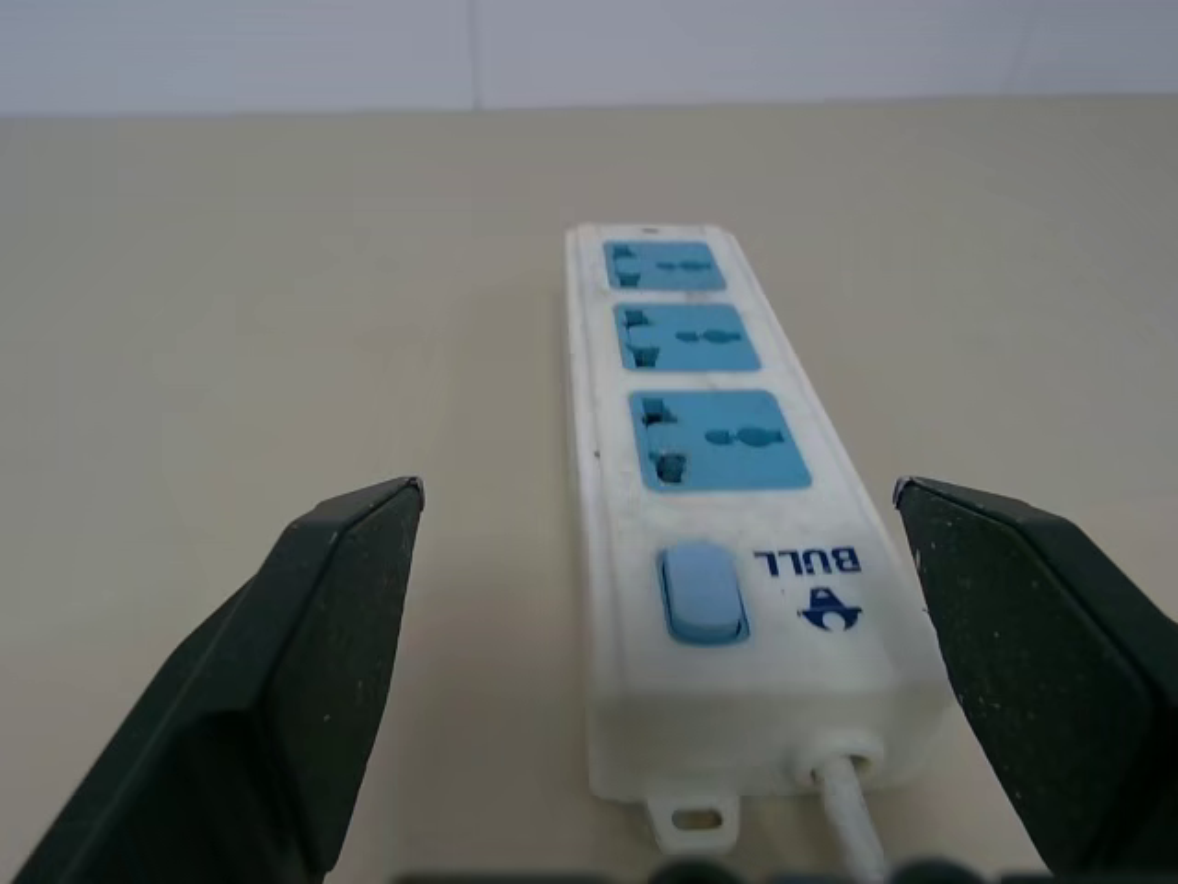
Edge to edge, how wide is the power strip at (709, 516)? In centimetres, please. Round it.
5
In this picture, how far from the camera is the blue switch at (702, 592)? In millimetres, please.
113
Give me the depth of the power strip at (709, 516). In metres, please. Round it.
0.13
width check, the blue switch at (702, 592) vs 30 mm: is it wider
no
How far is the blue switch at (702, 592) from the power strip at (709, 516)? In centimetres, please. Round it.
2
